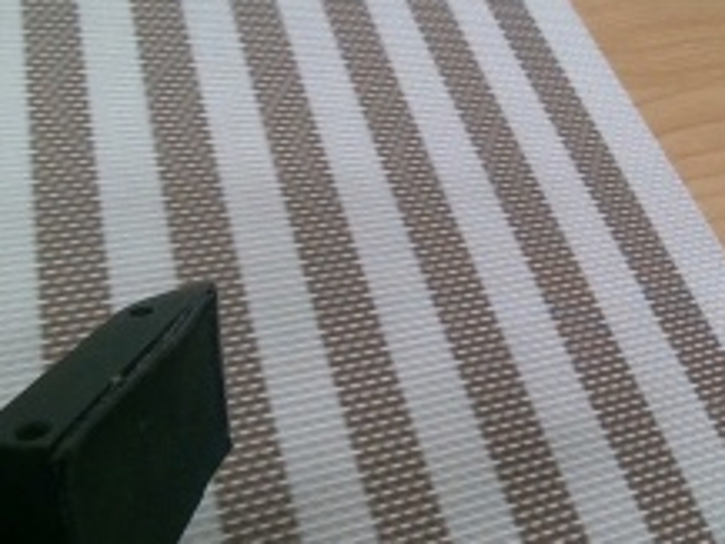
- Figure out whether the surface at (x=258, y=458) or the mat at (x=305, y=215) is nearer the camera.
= surface at (x=258, y=458)
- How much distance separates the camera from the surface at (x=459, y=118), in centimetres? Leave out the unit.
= 17.1
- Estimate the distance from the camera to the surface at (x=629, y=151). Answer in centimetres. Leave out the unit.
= 17.1
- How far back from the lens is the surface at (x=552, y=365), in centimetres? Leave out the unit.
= 13.6
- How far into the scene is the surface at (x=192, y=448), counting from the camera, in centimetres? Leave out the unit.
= 8.7
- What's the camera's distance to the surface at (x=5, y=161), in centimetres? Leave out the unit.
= 15.0
